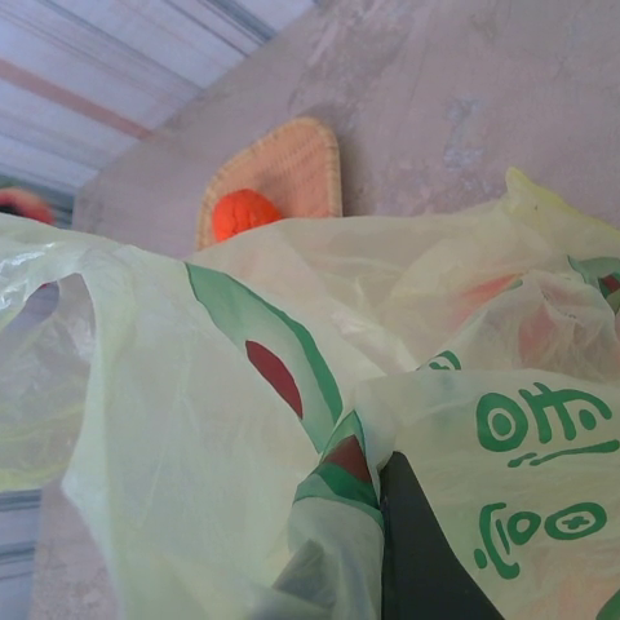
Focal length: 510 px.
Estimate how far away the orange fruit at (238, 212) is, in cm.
43.5
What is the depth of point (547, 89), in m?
0.33
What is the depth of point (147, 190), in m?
0.68
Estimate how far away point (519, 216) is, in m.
0.29
